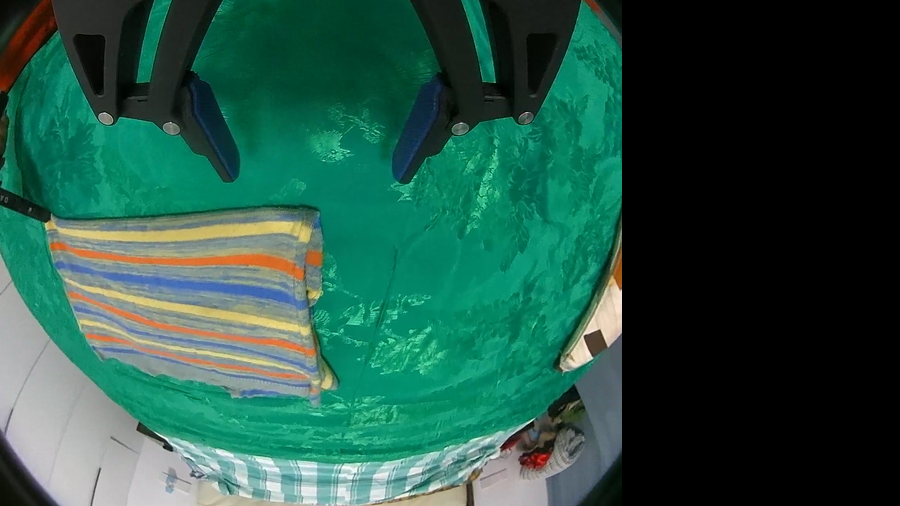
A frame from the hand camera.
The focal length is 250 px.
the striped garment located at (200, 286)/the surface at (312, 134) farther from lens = the striped garment located at (200, 286)
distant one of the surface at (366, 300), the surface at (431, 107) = the surface at (366, 300)
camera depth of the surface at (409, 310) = 22.9 cm
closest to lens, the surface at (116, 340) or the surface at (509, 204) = the surface at (509, 204)
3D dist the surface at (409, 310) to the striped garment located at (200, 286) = 19.8 cm
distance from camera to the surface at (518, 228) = 17.4 cm
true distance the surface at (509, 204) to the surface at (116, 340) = 53.7 cm
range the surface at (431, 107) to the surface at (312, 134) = 10.0 cm
